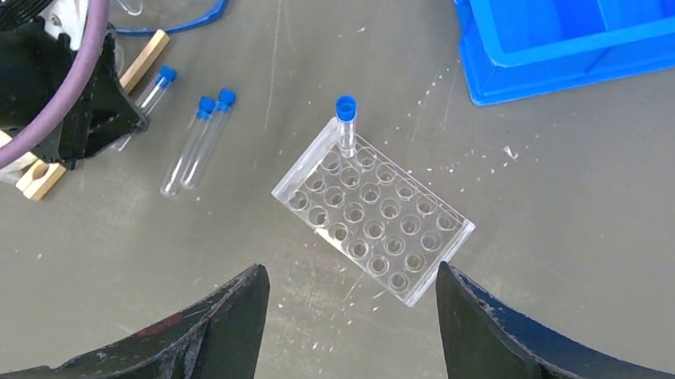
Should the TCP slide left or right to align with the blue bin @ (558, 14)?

Right

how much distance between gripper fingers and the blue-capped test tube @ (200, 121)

280 mm

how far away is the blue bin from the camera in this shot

364 mm

